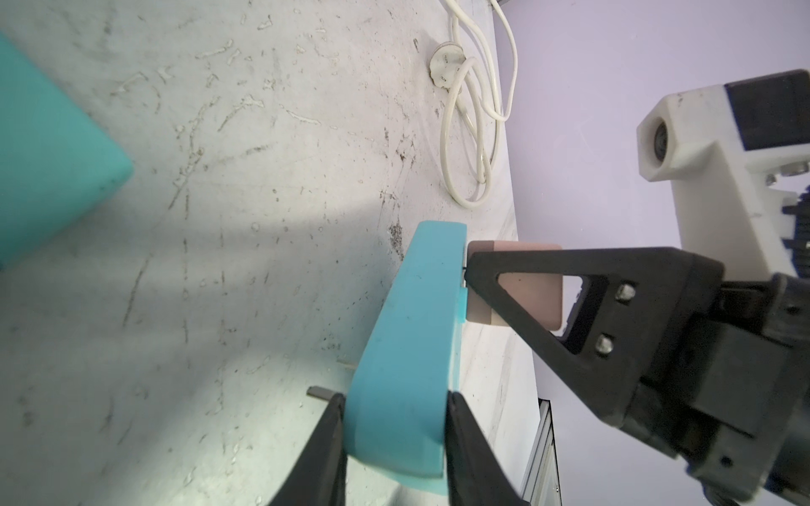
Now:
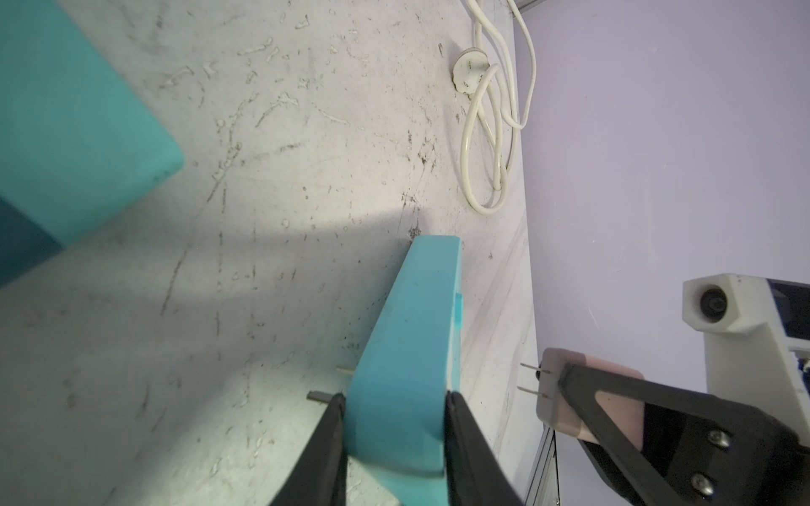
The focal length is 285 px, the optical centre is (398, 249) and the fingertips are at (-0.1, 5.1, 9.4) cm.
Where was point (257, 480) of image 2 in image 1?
[236, 487]
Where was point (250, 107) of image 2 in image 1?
[211, 111]
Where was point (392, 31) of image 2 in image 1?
[362, 28]
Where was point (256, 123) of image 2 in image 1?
[219, 126]
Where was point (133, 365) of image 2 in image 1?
[94, 379]
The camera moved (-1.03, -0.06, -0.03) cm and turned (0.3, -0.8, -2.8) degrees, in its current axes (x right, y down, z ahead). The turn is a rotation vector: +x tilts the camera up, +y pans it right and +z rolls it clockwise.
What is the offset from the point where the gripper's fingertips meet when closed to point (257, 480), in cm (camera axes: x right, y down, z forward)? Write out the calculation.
Same point in image 1: (236, 487)
Lens distortion: small
Without the rotation = (236, 487) rotated by (-0.3, 0.8, 2.8) degrees = (229, 480)
Disparity in x = 229 - 257 = -28 px
Pixels from centre = 229 - 398 = -169 px
Depth = (focal length × move right - pixels from centre × move ahead) / disparity = (285 × (-1.03) - (-169) × (-0.03)) / (-28) = (-293.55 - 5.07) / (-28) = -298.62 / (-28) = 10.7 cm
Right of the camera ≈ -5.3 cm
Down from the camera ≈ 8.2 cm
From the fingertips = (right, down, depth) - fingertips = (-5.3, 8.2, 10.7) - (-0.1, 5.1, 9.4) = (-5.2, 3.1, 1.3) cm
If I closed now, would that point be between the fingertips? no
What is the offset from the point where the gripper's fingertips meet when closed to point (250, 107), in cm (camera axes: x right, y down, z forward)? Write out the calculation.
Same point in image 1: (211, 111)
Lens distortion: small
Without the rotation = (211, 111) rotated by (-0.3, 0.8, 2.8) degrees = (224, 105)
Disparity in x = 224 - 250 = -26 px
Pixels from centre = 224 - 398 = -174 px
Depth = (focal length × move right - pixels from centre × move ahead) / disparity = (285 × (-1.03) - (-174) × (-0.03)) / (-26) = (-293.55 - 5.22) / (-26) = -298.77 / (-26) = 11.5 cm
Right of the camera ≈ -6.0 cm
Down from the camera ≈ -5.4 cm
From the fingertips = (right, down, depth) - fingertips = (-6.0, -5.4, 11.5) - (-0.1, 5.1, 9.4) = (-5.9, -10.5, 2.1) cm
If I closed now, would that point be between the fingertips? no
